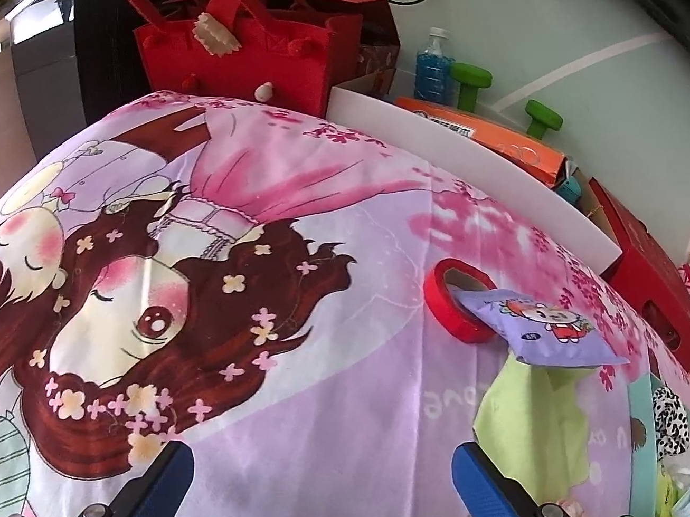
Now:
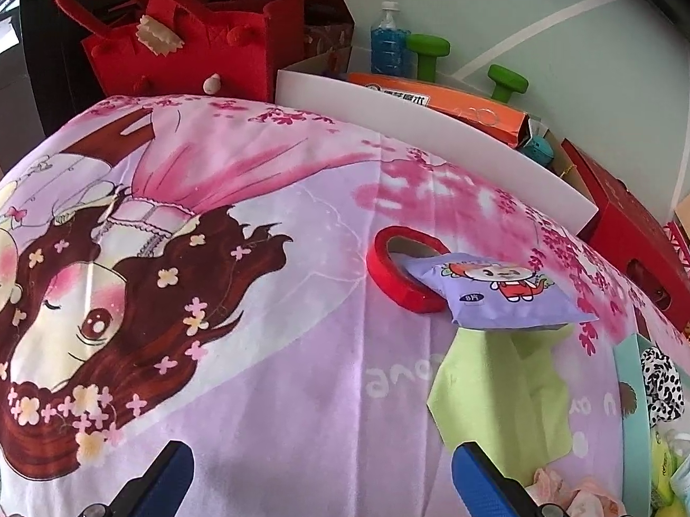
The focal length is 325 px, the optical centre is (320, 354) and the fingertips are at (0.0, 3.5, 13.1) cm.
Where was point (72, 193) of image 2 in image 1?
[125, 183]
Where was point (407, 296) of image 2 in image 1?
[460, 326]
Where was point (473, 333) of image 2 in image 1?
[522, 367]
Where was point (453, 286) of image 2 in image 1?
[512, 324]
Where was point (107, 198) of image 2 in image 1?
[164, 193]
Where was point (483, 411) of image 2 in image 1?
[522, 438]
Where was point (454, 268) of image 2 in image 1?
[511, 306]
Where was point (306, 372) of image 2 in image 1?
[371, 391]
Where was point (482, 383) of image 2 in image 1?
[523, 413]
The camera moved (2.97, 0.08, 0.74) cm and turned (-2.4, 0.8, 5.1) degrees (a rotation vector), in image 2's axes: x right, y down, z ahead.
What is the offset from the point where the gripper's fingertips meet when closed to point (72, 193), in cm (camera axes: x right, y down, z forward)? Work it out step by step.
In image 1: (125, 183)
Lens distortion: too large to triangulate
Estimated depth ≈ 16.8 cm
Right of the camera ≈ -18.7 cm
Down from the camera ≈ -12.1 cm
Offset = (right, down, depth) - fingertips = (-18.7, -12.1, 16.8) - (0.0, 3.5, 13.1) = (-18.7, -15.6, 3.7) cm
Would the fingertips close on that exact spot? no
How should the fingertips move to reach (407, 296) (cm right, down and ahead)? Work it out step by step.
In image 1: (460, 326)
Lens distortion: too large to triangulate
Estimated depth ≈ 16.8 cm
Right of the camera ≈ 4.7 cm
Down from the camera ≈ -3.1 cm
Offset = (right, down, depth) - fingertips = (4.7, -3.1, 16.8) - (0.0, 3.5, 13.1) = (4.7, -6.6, 3.7) cm
Would the fingertips close on that exact spot? no
